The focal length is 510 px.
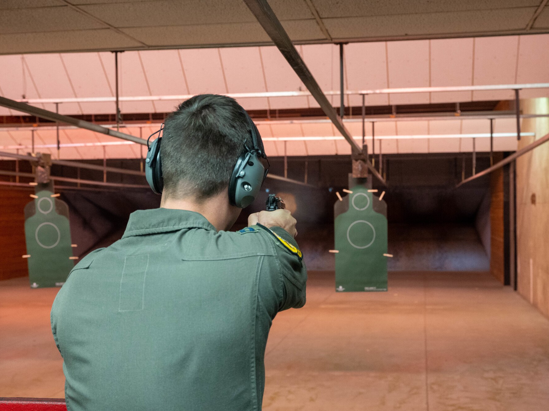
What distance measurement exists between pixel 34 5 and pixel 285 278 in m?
2.37

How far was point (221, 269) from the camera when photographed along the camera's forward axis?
831mm

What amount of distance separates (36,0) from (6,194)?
11.1 meters

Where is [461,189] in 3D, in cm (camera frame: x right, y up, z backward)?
(505, 43, -1383)

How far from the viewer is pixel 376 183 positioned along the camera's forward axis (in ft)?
44.4

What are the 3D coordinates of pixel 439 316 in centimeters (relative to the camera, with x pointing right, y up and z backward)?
(231, -156, -721)

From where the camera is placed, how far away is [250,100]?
24.1 ft

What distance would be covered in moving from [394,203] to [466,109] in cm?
591

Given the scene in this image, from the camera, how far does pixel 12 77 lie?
7.34m

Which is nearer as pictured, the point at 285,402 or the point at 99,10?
the point at 99,10

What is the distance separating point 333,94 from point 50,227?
517 centimetres

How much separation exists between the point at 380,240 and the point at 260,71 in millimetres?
2755

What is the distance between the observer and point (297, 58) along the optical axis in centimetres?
225

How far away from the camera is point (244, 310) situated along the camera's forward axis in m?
0.83

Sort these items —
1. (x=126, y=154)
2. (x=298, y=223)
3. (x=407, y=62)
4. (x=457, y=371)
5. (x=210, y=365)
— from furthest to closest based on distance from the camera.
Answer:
(x=298, y=223), (x=126, y=154), (x=407, y=62), (x=457, y=371), (x=210, y=365)

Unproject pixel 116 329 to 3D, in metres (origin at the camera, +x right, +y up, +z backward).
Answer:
(-0.26, -0.20, -0.83)

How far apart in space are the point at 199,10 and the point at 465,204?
1313 cm

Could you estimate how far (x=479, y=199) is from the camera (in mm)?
14065

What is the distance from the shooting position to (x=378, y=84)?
261 inches

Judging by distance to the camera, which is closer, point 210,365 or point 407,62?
point 210,365

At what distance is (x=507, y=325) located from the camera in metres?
6.58

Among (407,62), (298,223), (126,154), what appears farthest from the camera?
(298,223)

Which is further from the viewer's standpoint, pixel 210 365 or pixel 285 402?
pixel 285 402
